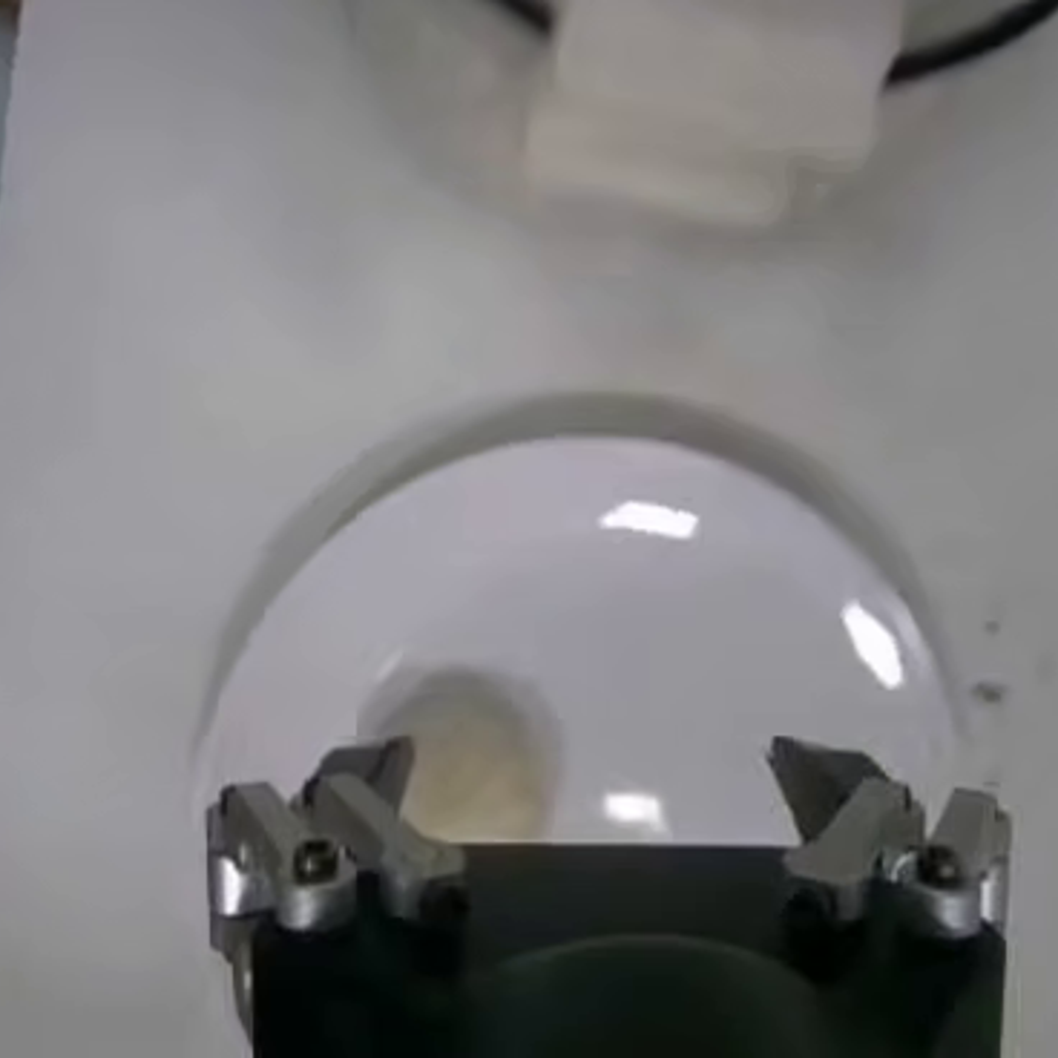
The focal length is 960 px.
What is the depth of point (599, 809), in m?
0.396
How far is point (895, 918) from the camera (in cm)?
15.0
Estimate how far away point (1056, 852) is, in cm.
42.3
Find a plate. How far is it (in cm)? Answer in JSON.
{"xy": [599, 579], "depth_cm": 39.8}
